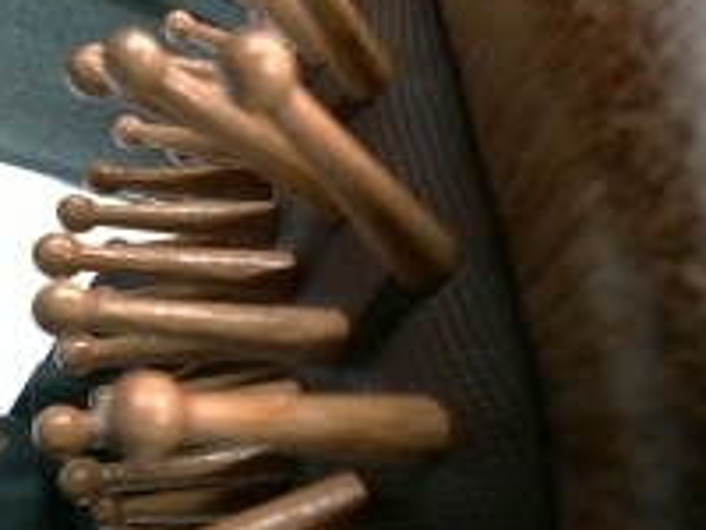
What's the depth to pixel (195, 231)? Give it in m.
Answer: 0.096 m.
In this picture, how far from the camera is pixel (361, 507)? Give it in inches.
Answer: 2.8 in.
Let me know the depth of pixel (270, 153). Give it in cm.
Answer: 7.4 cm.
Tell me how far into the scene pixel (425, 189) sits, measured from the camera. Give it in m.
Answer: 0.070 m.
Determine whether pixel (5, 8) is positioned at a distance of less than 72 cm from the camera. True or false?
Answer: False.
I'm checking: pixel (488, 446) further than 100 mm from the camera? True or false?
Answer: False.
